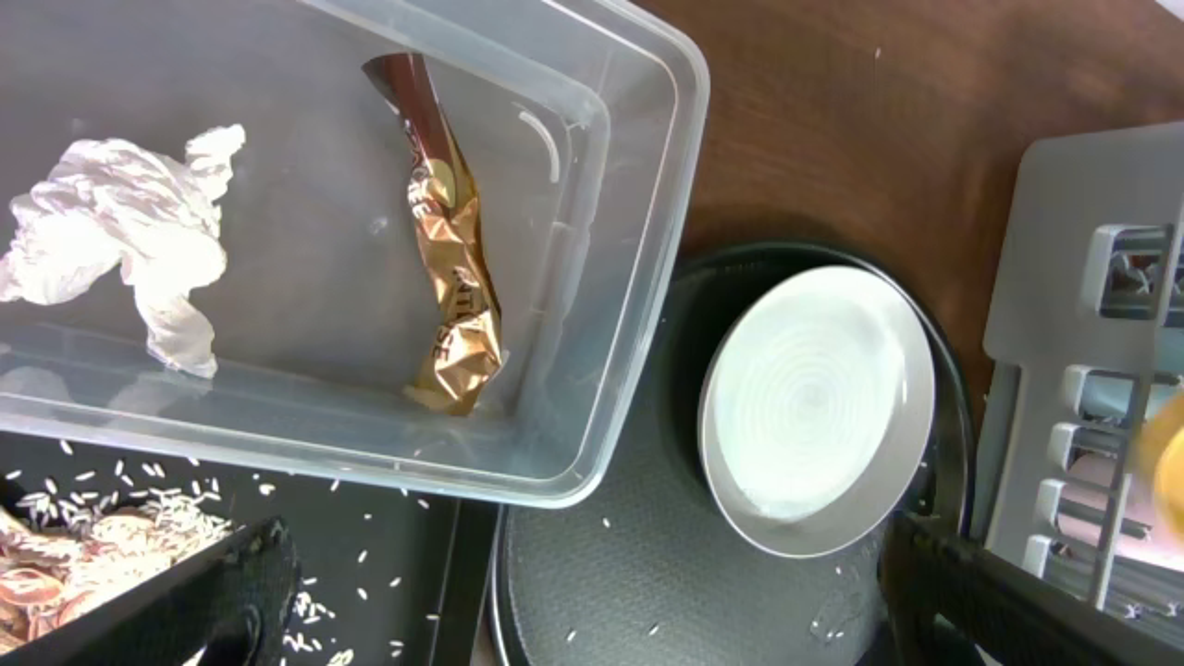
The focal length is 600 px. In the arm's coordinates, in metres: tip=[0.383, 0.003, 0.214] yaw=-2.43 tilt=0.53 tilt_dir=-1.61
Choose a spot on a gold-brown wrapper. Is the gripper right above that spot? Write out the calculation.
Gold-brown wrapper: at (463, 363)
Where the gripper would land: (433, 375)
Error right in the image ~ 0.013 m
Error up in the image ~ 0.006 m
Image right, in the arm's axes = (cos(yaw), sin(yaw)) = (cos(-2.43), sin(-2.43)) = (-0.757, -0.653)
Image up, in the arm's axes = (-sin(yaw), cos(yaw)) = (0.653, -0.757)
Move = error right * image right + error up * image up = 0.013 * (-0.757, -0.653) + 0.006 * (0.653, -0.757) = (-0.006, -0.013) m
New position = tip + move = (0.383, 0.003) + (-0.006, -0.013) = (0.377, -0.010) m
Length of the move = sqrt((-0.006)**2 + (-0.013)**2) = 0.014 m
Lined up (within 0.02 m)? 0.014 < 0.02, so yes
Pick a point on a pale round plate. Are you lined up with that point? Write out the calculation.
Pale round plate: at (816, 409)
Where the gripper would land: (433, 375)
Error right in the image ~ 0.251 m
Error up in the image ~ -0.038 m
Image right, in the arm's axes = (cos(yaw), sin(yaw)) = (cos(-2.43), sin(-2.43)) = (-0.757, -0.653)
Image up, in the arm's axes = (-sin(yaw), cos(yaw)) = (0.653, -0.757)
Move = error right * image right + error up * image up = 0.251 * (-0.757, -0.653) + (-0.038) * (0.653, -0.757) = (-0.215, -0.135) m
New position = tip + move = (0.383, 0.003) + (-0.215, -0.135) = (0.168, -0.132) m
Length of the move = sqrt((-0.215)**2 + (-0.135)**2) = 0.254 m
Lined up (within 0.02 m)? 0.254 >= 0.02, so no
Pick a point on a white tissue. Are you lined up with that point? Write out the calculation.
White tissue: at (121, 209)
Where the gripper would land: (433, 375)
Error right in the image ~ -0.110 m
Error up in the image ~ 0.067 m
Image right, in the arm's axes = (cos(yaw), sin(yaw)) = (cos(-2.43), sin(-2.43)) = (-0.757, -0.653)
Image up, in the arm's axes = (-sin(yaw), cos(yaw)) = (0.653, -0.757)
Move = error right * image right + error up * image up = -0.110 * (-0.757, -0.653) + 0.067 * (0.653, -0.757) = (0.127, 0.021) m
New position = tip + move = (0.383, 0.003) + (0.127, 0.021) = (0.510, 0.024) m
Length of the move = sqrt(0.127**2 + 0.021**2) = 0.129 m
Lined up (within 0.02 m)? 0.129 >= 0.02, so no
